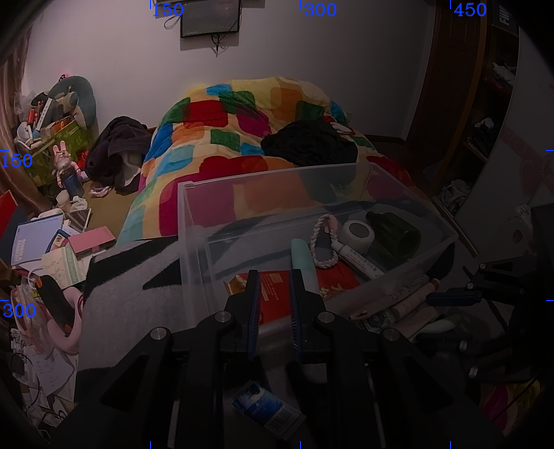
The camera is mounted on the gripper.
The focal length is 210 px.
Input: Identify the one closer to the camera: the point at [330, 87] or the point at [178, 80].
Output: point at [178, 80]
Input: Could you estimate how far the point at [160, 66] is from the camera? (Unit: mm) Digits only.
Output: 1035
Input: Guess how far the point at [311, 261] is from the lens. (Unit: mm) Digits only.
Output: 200
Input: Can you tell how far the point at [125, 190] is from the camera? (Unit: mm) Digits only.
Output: 684
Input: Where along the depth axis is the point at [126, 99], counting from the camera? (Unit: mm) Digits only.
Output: 1102
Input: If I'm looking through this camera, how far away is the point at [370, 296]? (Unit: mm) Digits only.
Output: 139
